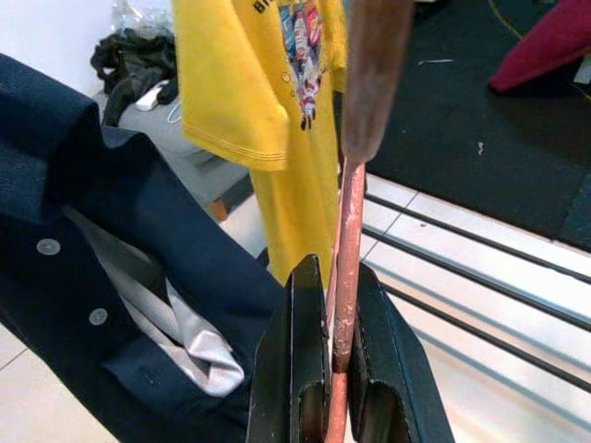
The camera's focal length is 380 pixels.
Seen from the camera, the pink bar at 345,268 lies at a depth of 7.4 cm.
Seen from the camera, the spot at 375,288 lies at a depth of 8.4 cm.
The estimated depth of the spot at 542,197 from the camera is 94.4 cm.
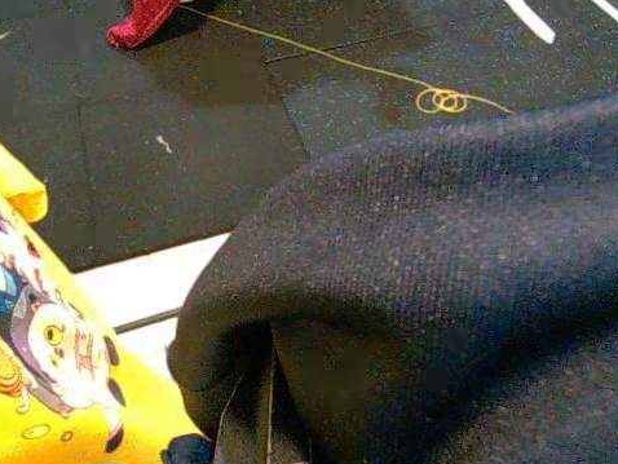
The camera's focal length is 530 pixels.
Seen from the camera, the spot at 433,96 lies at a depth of 119.1 cm.
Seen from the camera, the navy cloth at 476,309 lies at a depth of 5.4 cm.
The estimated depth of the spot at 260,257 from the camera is 7.0 cm.
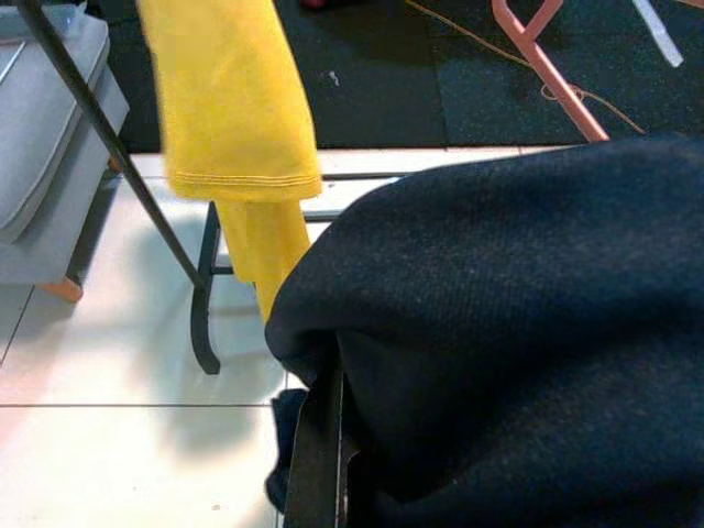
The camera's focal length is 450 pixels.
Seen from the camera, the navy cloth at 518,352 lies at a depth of 5.7 cm.
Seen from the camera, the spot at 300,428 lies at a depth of 7.2 cm.
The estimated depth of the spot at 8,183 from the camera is 60.3 cm.
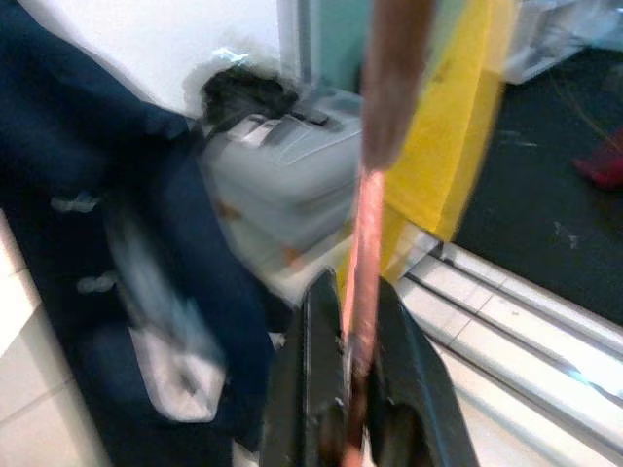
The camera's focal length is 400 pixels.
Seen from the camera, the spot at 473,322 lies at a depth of 93.2 cm.
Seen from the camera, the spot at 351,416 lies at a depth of 7.1 cm.
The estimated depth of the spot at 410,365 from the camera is 7.1 cm.
